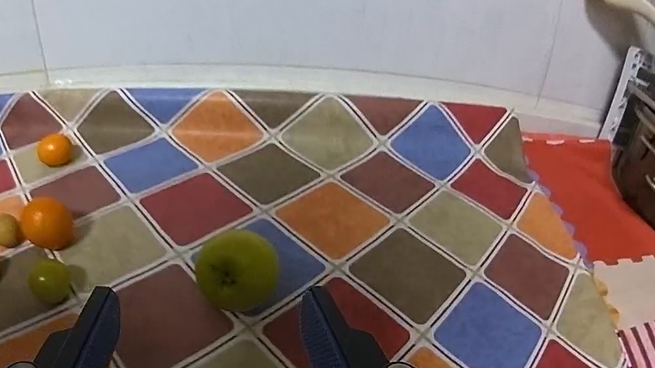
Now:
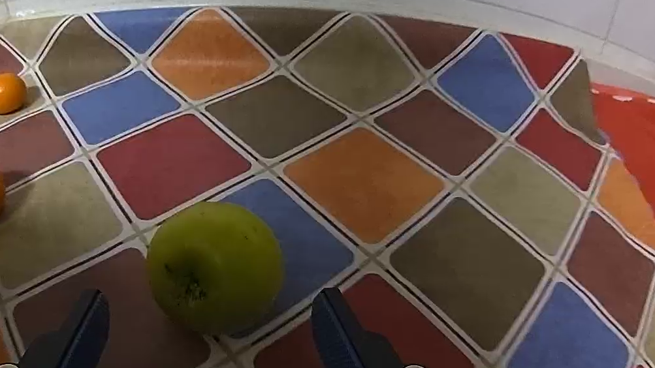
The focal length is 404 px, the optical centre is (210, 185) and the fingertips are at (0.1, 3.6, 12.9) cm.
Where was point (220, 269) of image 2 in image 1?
[244, 267]
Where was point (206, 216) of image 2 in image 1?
[234, 236]
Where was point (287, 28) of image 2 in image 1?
[277, 107]
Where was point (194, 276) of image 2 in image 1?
[227, 272]
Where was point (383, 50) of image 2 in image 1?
[349, 123]
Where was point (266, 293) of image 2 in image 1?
[269, 288]
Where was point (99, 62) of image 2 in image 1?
[129, 129]
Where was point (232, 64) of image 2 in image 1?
[235, 135]
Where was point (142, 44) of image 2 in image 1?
[165, 116]
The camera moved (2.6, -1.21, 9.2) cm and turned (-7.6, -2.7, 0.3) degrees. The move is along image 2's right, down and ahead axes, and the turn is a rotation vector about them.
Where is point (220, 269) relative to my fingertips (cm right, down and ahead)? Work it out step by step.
In image 1: (244, 267)
Lens distortion: small
With the camera's turn undone = (244, 267) rotated by (7.6, 2.7, -0.3) degrees = (263, 212)
Parallax in y = 212 - 269 = -57 px
Pixels from centre = 212 - 185 = 27 px
Depth = (focal length * move down - pixels from centre * move ahead) / parallax = (404 * (-1.21) - 27 * 9.2) / (-57) = (-488.84 - 248.4) / (-57) = -737.24 / (-57) = 12.9 cm
Right of the camera = (x - centre x) * depth / focal length = (220 - 210) * 12.9 / 404 = 0.3 cm
Down from the camera = (y - centre y) * depth / focal length = (269 - 185) * 12.9 / 404 = 2.7 cm
From the fingertips = (right, down, depth) - fingertips = (0.3, 2.7, 12.9) - (0.1, 3.6, 12.9) = (0.2, -0.9, 0.0) cm
Between the fingers? yes
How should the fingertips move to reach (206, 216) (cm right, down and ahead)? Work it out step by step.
In image 1: (234, 236)
Lens distortion: small
With the camera's turn undone = (234, 236) rotated by (7.6, 2.7, -0.3) degrees = (253, 182)
Parallax in x = 253 - 206 = 47 px
Pixels from centre = 253 - 210 = 43 px
Depth = (focal length * move right - pixels from centre * move ahead) / parallax = (404 * 2.6 - 43 * 9.2) / 47 = (1050.4 - 395.6) / 47 = 654.8 / 47 = 13.9 cm
Right of the camera = (x - centre x) * depth / focal length = (206 - 210) * 13.9 / 404 = -0.1 cm
Down from the camera = (y - centre y) * depth / focal length = (216 - 185) * 13.9 / 404 = 1.1 cm
From the fingertips = (right, down, depth) - fingertips = (-0.1, 1.1, 13.9) - (0.1, 3.6, 12.9) = (-0.2, -2.5, 1.0) cm
Between the fingers? no
